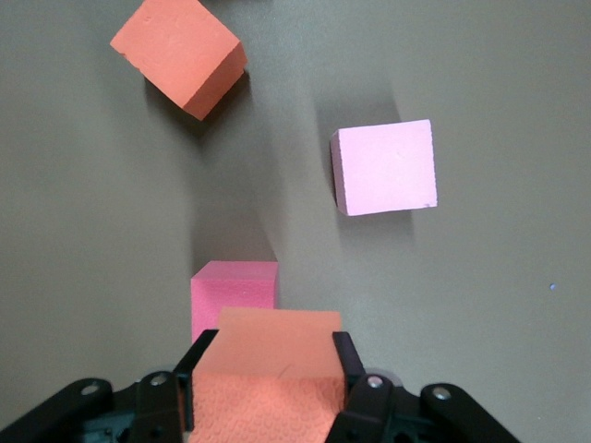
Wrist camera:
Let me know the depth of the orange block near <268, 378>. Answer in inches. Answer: 4.8
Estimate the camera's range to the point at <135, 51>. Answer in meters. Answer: 0.229
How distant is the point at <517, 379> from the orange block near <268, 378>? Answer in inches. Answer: 12.4
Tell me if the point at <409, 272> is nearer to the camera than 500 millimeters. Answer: Yes
